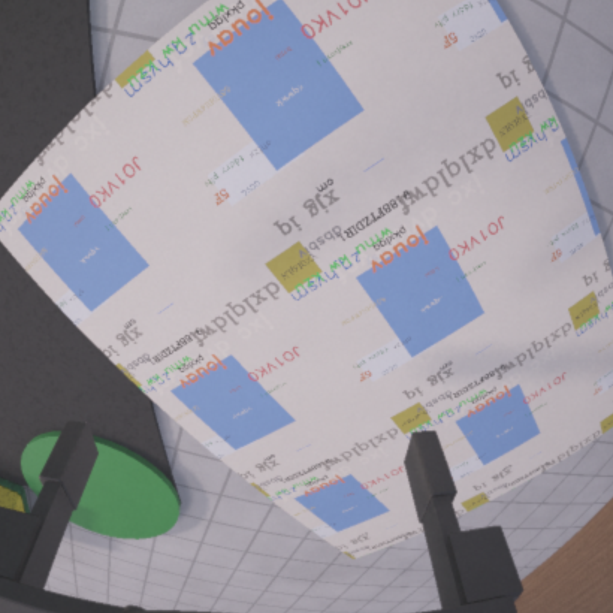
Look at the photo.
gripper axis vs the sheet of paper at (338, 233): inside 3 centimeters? no
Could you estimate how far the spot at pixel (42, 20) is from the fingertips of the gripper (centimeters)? ~16.6 centimeters
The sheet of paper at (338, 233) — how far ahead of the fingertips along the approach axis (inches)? ~2.1 inches
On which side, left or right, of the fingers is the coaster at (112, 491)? left
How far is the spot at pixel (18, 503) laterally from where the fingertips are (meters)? left: 0.157 meters
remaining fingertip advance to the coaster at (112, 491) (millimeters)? ~49 millimeters
